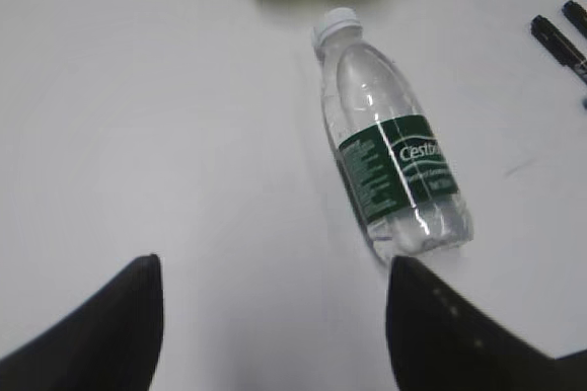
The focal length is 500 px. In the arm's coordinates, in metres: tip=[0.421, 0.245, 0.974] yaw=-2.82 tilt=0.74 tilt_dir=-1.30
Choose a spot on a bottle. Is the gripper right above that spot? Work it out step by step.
Bottle: pixel (394, 155)
Going straight down, the gripper lands at: (250, 334)
Gap right in the image ~ 0.083 m
Gap up in the image ~ 0.099 m
Image right, in the arm's axes = (cos(yaw), sin(yaw)) = (cos(-2.82), sin(-2.82)) = (-0.949, -0.316)
Image up, in the arm's axes = (-sin(yaw), cos(yaw)) = (0.316, -0.949)
Move = gap right * image right + gap up * image up = 0.083 * (-0.949, -0.316) + 0.099 * (0.316, -0.949) = (-0.047, -0.120) m
Target = tip + move = (0.421, 0.245) + (-0.047, -0.120) = (0.374, 0.125) m
Length of the move = sqrt((-0.047)**2 + (-0.120)**2) = 0.129 m
Lined up (within 0.02 m)? 0.129 >= 0.02, so no
